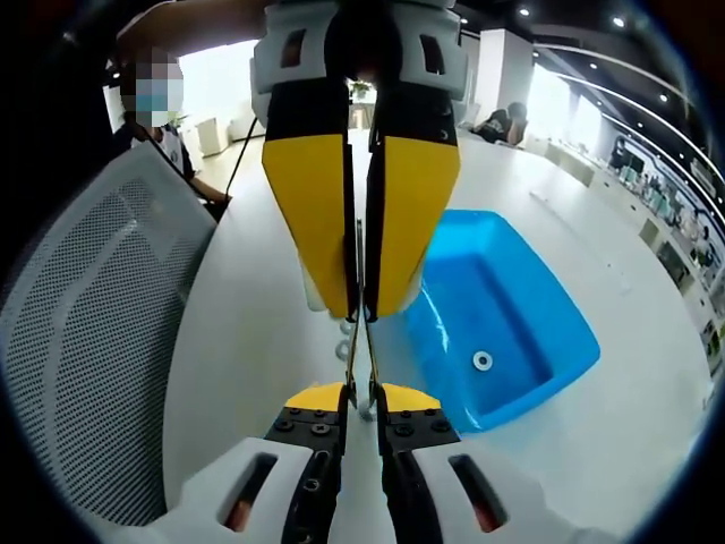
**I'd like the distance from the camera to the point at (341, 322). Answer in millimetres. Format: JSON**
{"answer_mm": 176}

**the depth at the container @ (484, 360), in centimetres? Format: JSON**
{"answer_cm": 15.1}

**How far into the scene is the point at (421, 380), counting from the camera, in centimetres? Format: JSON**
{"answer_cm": 14.5}

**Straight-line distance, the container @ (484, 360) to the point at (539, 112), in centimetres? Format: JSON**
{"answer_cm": 432.7}

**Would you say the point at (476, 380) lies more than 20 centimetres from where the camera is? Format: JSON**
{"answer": false}

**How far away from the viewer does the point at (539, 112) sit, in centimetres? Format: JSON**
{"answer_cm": 231.2}

